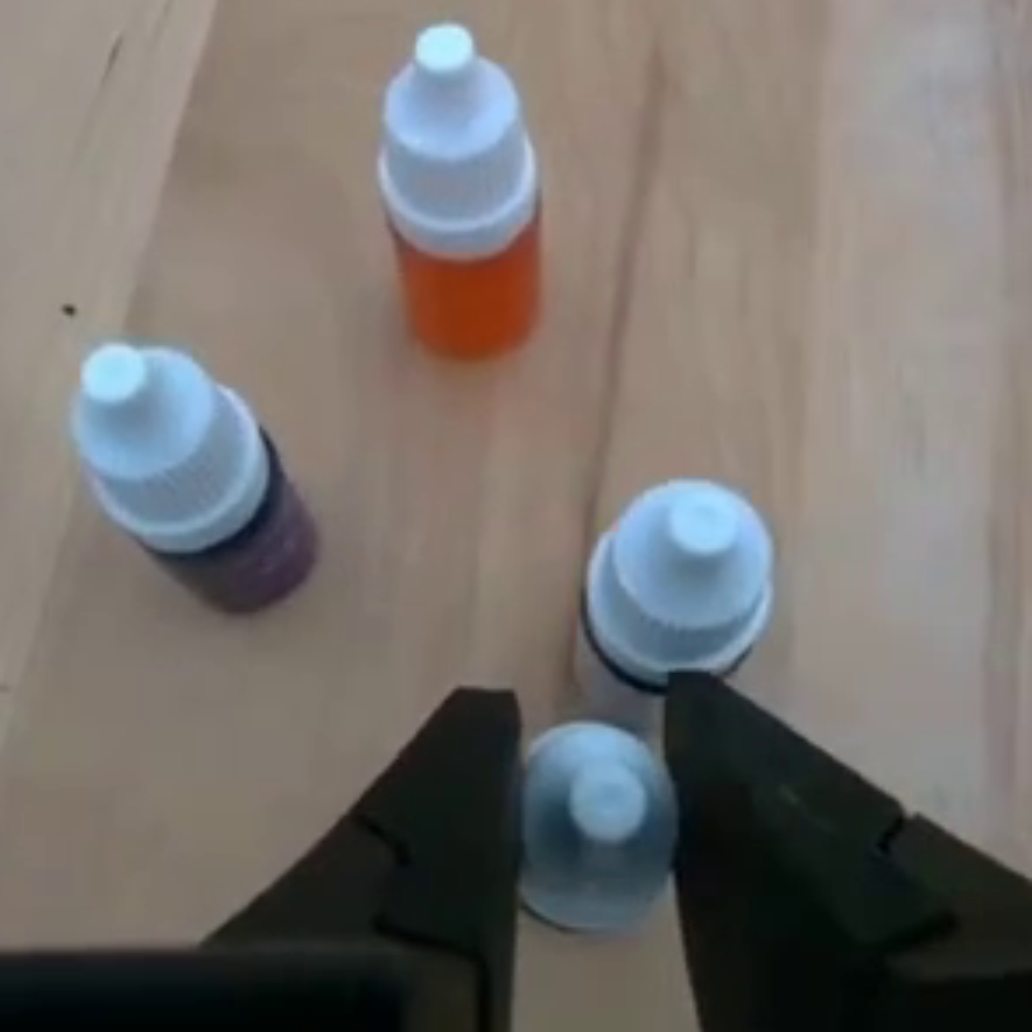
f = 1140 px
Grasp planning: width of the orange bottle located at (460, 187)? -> That'd be about 1.7 centimetres.
